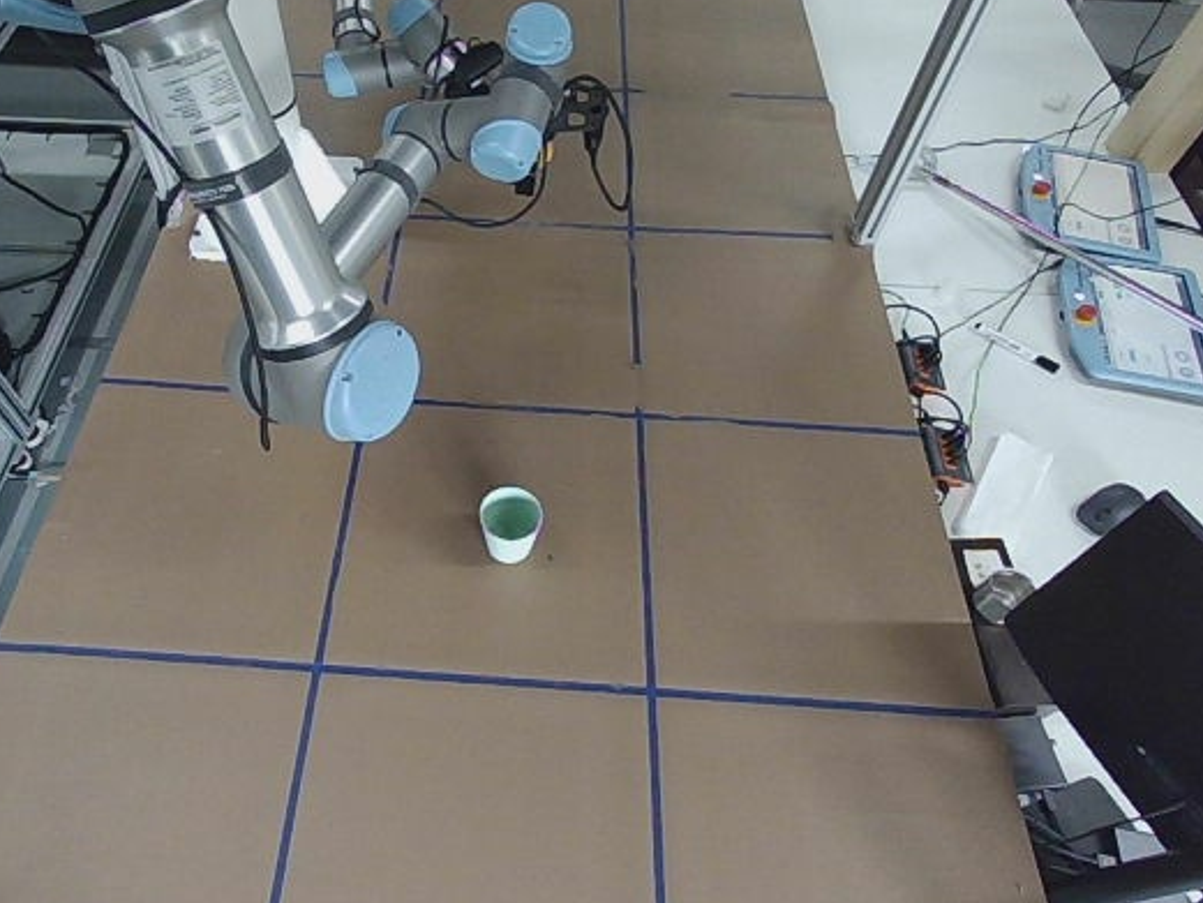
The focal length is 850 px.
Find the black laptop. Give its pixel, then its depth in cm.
(1125, 645), 83.0 cm
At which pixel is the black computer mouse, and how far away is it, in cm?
(1109, 504), 122.3 cm
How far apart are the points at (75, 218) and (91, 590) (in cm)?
179.1
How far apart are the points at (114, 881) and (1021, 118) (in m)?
2.117
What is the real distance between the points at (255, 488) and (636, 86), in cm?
113.3
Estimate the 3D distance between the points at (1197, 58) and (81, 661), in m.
2.070
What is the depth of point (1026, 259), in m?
1.575
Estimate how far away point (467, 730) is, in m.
0.979
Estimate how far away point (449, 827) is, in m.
0.922
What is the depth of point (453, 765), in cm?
95.8
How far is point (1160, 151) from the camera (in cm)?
168.2
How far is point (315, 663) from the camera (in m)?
1.028
